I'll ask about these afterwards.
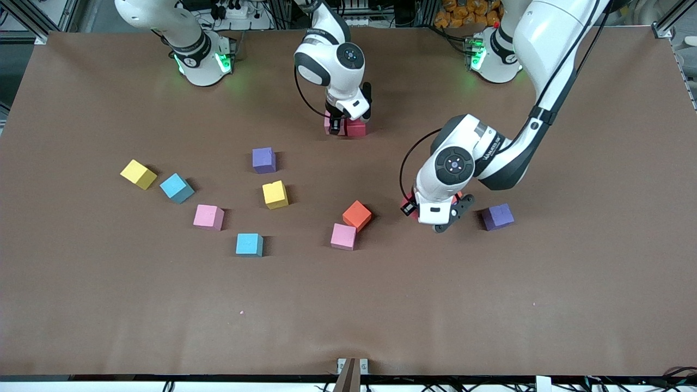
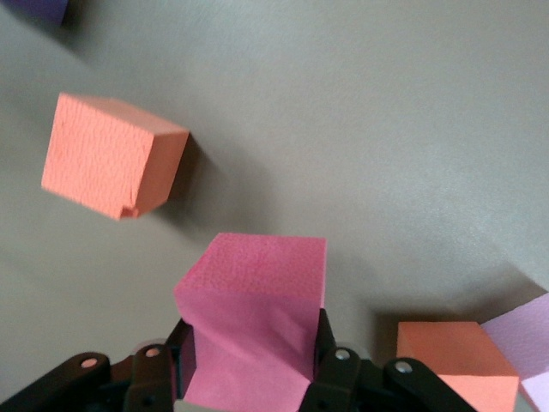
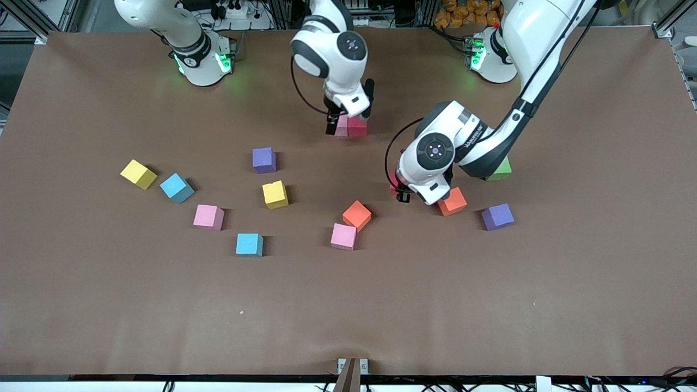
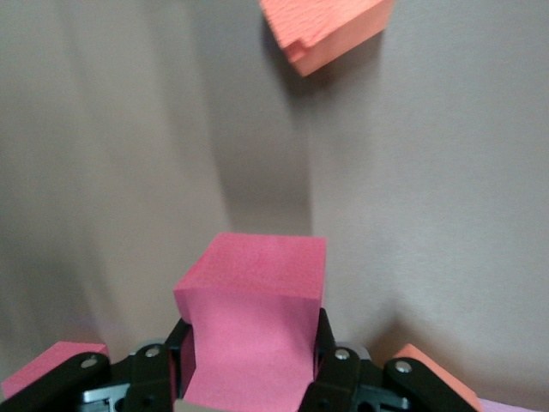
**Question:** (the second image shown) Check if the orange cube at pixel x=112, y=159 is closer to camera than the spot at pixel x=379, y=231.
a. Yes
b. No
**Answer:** a.

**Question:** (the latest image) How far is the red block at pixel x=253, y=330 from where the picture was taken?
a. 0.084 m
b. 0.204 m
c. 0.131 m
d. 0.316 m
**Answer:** c.

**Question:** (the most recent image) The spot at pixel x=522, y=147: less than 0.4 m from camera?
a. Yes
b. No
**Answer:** a.

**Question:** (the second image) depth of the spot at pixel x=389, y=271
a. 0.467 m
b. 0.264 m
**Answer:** b.

